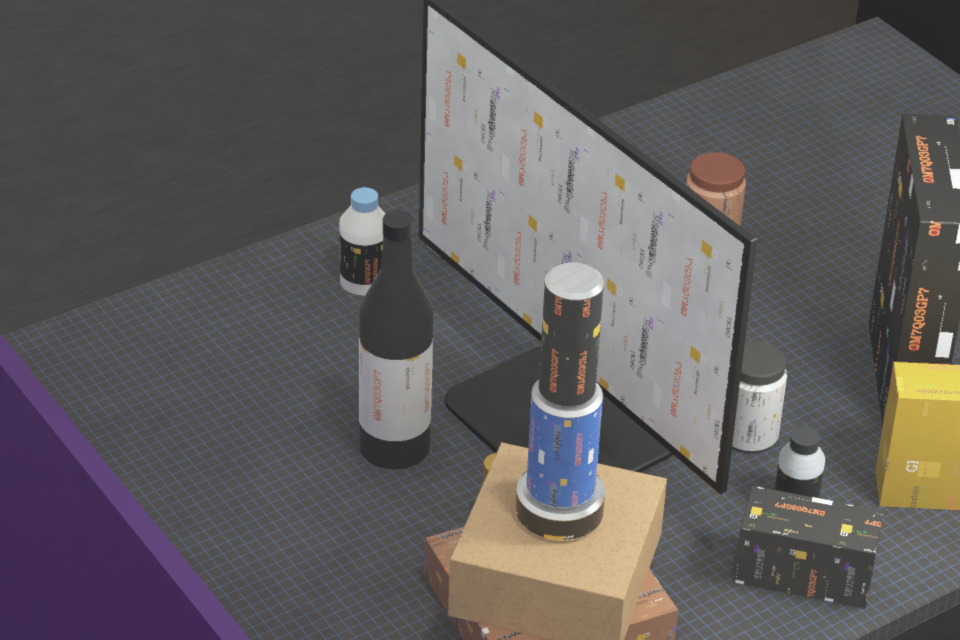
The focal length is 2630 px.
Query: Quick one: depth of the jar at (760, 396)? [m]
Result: around 2.75 m
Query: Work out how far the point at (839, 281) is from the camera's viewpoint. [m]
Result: around 3.05 m
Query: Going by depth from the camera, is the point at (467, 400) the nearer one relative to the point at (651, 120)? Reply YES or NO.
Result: YES
